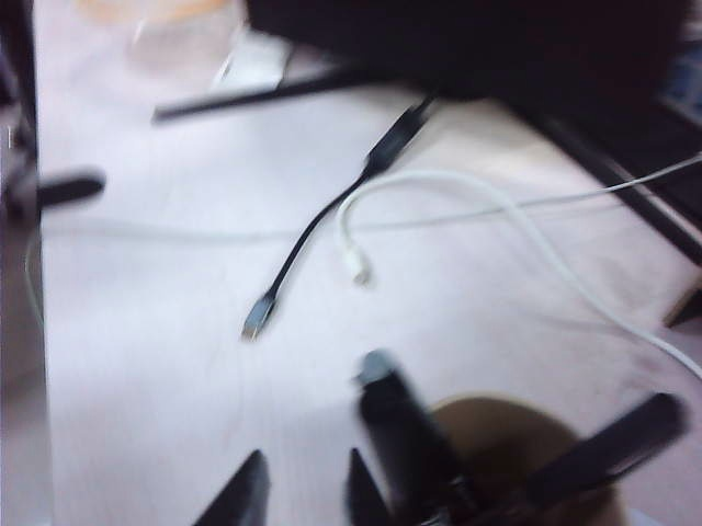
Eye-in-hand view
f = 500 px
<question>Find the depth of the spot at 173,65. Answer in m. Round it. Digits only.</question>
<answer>0.54</answer>
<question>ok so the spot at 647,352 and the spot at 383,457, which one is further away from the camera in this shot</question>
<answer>spot at 647,352</answer>
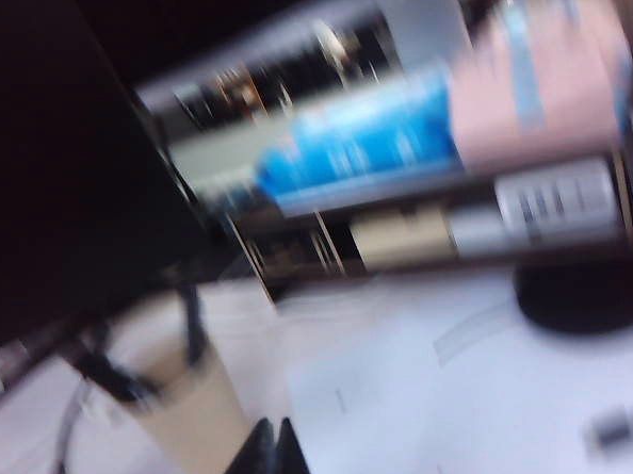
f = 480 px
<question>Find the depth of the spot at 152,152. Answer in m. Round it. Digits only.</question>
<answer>0.58</answer>
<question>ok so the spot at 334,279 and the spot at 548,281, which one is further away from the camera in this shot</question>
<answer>spot at 334,279</answer>
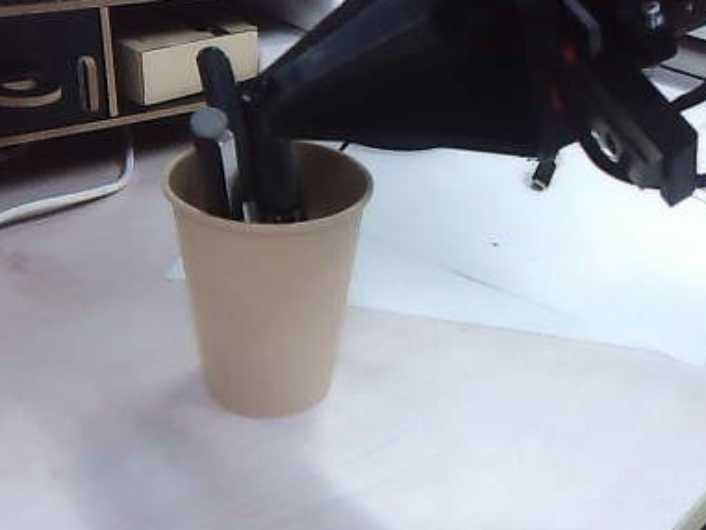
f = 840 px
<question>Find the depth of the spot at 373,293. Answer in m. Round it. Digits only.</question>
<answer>0.42</answer>
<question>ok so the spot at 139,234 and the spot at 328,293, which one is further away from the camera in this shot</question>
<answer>spot at 139,234</answer>
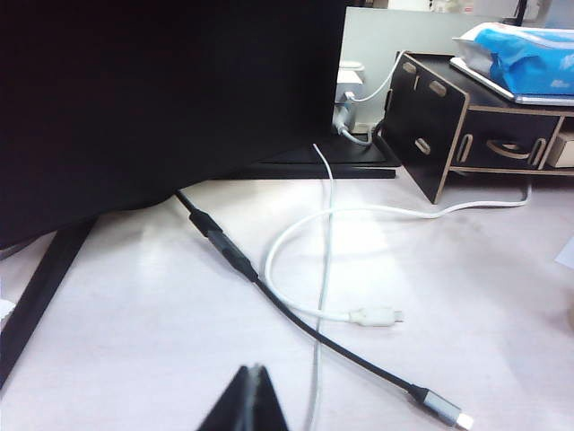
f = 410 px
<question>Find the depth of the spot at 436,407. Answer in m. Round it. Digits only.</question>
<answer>0.24</answer>
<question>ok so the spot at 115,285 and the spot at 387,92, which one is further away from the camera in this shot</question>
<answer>spot at 387,92</answer>
